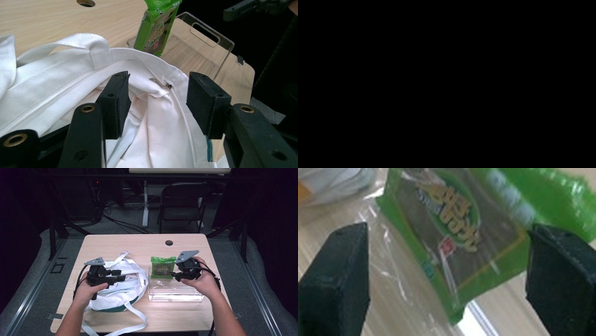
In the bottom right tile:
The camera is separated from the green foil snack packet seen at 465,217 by 193 mm.
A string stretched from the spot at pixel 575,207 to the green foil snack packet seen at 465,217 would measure 62 mm.
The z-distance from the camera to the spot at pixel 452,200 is 195 mm.
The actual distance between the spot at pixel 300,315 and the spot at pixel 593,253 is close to 67 mm.
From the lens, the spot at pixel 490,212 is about 175 mm away.
